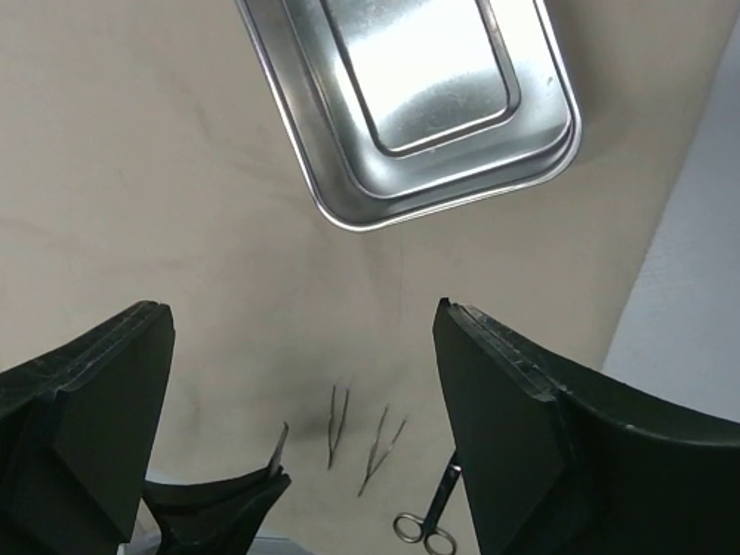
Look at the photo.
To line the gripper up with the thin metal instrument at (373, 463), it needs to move 2.3 inches right.
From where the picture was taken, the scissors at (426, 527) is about 18.1 inches away.
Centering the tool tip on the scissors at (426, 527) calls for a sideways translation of 4.0 inches right.
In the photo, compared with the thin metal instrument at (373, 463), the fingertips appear higher.
